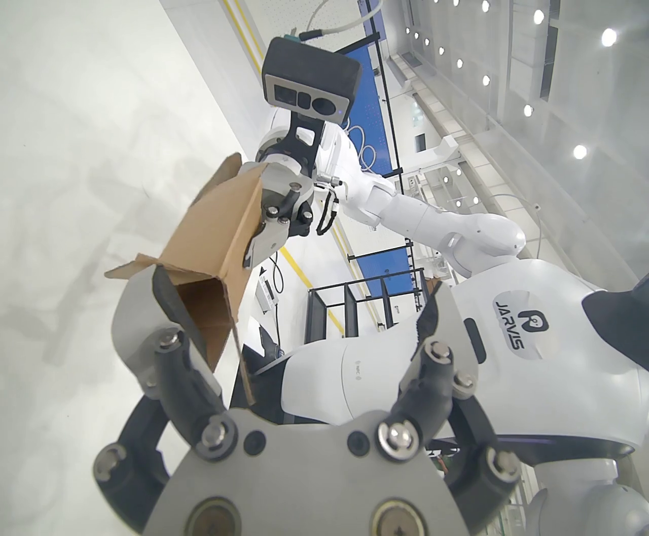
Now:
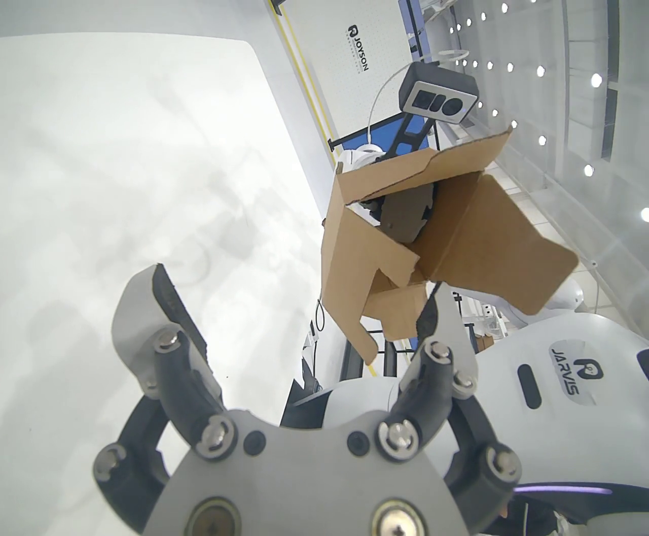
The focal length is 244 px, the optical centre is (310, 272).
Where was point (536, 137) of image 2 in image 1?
[480, 77]
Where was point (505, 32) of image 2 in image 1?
out of view
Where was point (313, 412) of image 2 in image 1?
[272, 379]
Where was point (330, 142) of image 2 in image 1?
hidden
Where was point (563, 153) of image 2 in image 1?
[505, 93]
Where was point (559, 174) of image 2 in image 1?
[501, 115]
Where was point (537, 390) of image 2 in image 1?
[482, 344]
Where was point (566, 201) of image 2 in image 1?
[506, 143]
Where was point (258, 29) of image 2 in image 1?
out of view
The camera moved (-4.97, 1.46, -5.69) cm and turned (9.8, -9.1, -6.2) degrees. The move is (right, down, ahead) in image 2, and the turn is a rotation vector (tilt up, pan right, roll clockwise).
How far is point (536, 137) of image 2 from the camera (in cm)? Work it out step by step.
Same point in image 1: (480, 77)
Lens distortion: too large to triangulate
Estimated depth ≈ 393.8 cm
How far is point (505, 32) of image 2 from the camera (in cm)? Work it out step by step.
Same point in image 1: out of view, so can't triangulate
Estimated depth ≈ 349.4 cm
